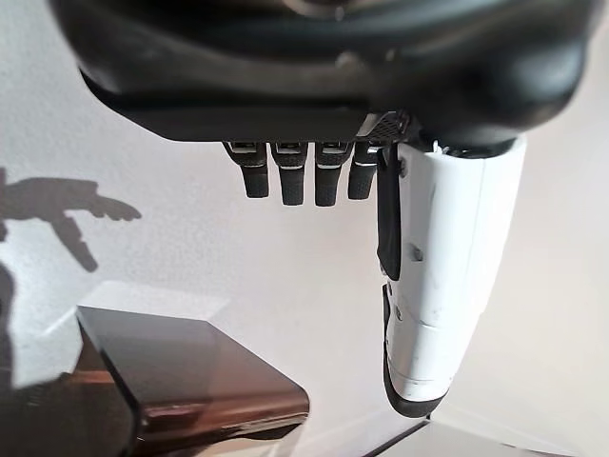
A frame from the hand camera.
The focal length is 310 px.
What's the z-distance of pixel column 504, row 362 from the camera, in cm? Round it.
138 cm.
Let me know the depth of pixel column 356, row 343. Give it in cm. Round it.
122 cm.
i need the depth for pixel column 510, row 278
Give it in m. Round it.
1.36 m.
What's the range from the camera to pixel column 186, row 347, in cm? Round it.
51 cm.
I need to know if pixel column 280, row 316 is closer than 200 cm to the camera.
Yes.
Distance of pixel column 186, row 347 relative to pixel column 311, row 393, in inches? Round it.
25 in.
